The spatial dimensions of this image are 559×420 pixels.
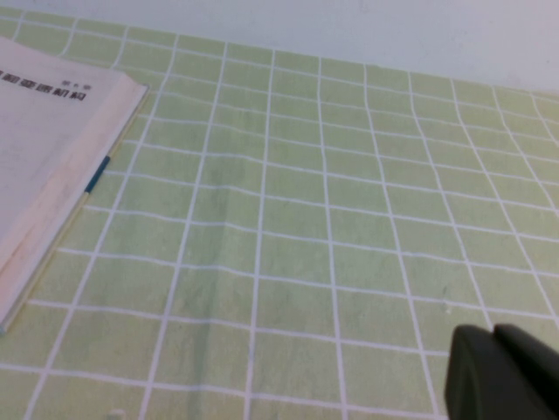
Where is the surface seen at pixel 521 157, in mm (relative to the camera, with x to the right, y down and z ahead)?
(216, -57, 476)

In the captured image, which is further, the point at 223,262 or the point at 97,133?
the point at 97,133

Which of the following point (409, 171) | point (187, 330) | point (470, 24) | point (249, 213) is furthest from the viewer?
point (470, 24)

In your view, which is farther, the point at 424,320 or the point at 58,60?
the point at 58,60

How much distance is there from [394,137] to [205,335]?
270mm

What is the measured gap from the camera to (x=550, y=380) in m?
0.091

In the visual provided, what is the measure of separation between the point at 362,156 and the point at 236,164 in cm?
10.8

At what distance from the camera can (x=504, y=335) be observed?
4.25 inches

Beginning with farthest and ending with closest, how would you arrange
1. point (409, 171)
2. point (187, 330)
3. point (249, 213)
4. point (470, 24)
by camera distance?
point (470, 24) > point (409, 171) > point (249, 213) > point (187, 330)

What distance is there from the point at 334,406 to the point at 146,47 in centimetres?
38.2

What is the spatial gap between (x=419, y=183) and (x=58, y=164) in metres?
0.262

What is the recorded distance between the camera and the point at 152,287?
0.290 m

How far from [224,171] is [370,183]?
0.366ft

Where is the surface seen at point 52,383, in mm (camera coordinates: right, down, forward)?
(-101, 72, 239)

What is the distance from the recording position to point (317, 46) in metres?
0.548

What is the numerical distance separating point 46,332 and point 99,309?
0.027m

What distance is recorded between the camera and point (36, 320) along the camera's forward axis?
26.2 centimetres

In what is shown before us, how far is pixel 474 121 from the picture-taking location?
514mm

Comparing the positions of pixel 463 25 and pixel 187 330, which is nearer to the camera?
pixel 187 330

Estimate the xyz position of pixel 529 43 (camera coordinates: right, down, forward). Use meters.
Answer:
(0.260, -0.184, 0.552)

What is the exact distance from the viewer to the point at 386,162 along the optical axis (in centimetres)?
43.1

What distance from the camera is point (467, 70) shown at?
0.570 m

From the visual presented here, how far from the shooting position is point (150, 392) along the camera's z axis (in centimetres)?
24.5
